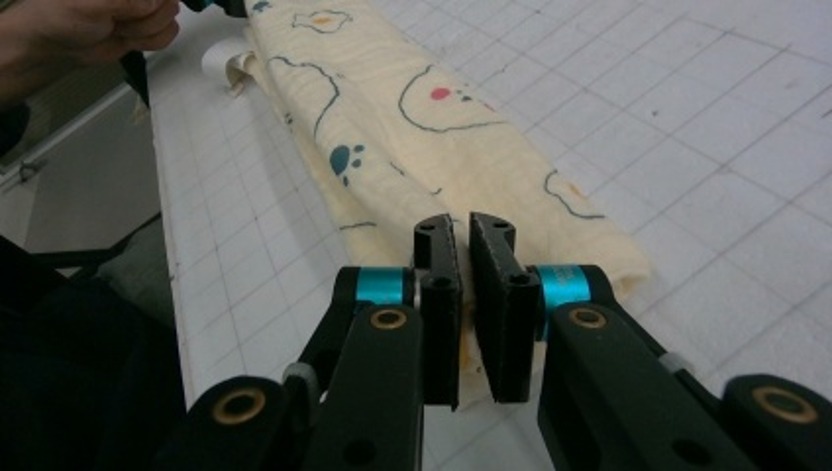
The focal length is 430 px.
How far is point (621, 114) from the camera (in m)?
0.150
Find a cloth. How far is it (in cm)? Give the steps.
Position in the image: (415, 154)
Edges: (339, 223), (490, 107)
Size in pixels = sqrt((490 - 339)^2 + (223 - 107)^2) = 190 px
Real size: about 7.5 cm
Depth = focal length * real size / size in pixels = 430 * 7.5 / 190 = 17.0 cm
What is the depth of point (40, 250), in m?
1.618
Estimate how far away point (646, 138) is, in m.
0.141
